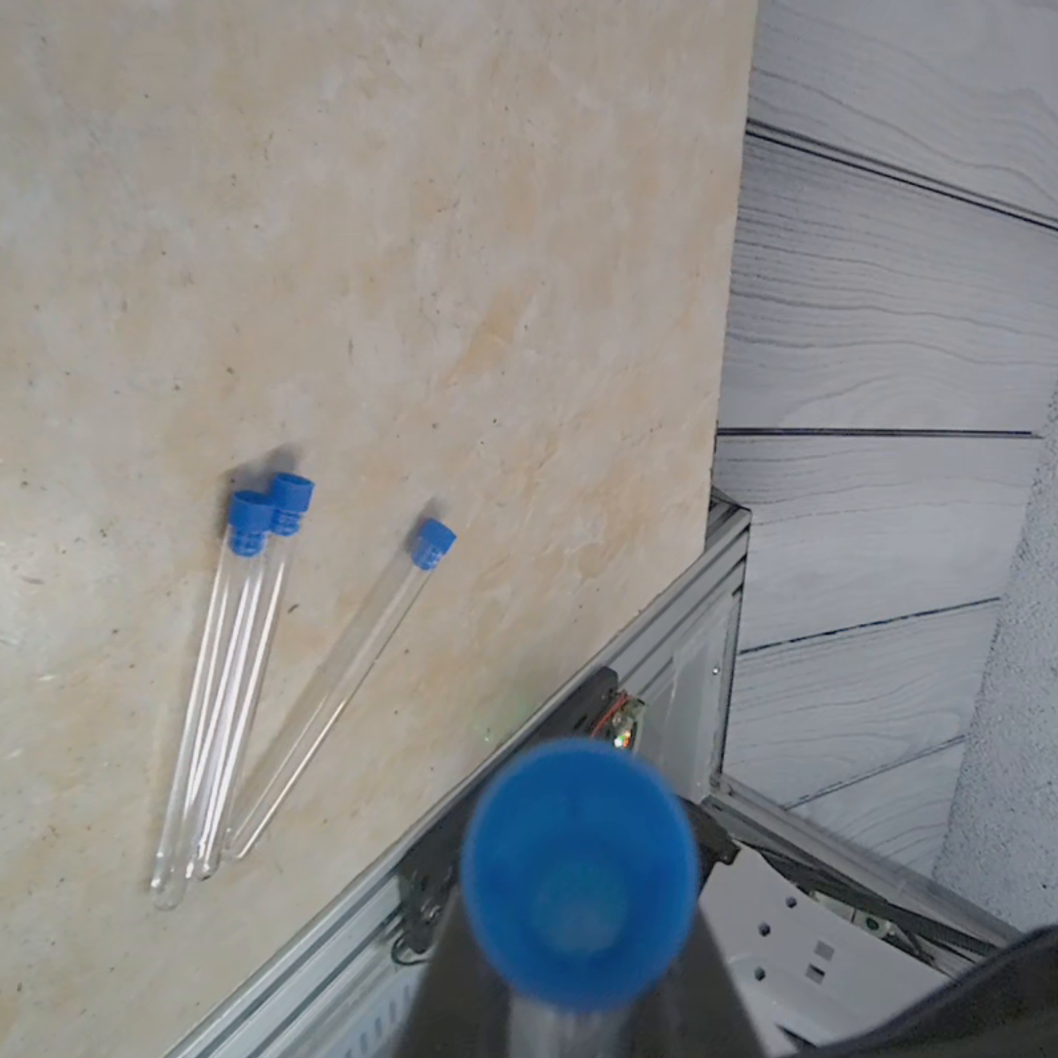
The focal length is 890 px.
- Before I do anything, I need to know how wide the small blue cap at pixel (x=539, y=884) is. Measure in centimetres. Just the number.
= 1.8
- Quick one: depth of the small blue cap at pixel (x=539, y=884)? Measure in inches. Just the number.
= 2.6
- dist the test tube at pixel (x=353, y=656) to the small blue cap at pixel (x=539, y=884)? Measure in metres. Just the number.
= 0.365
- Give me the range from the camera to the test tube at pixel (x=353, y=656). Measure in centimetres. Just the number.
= 41.1
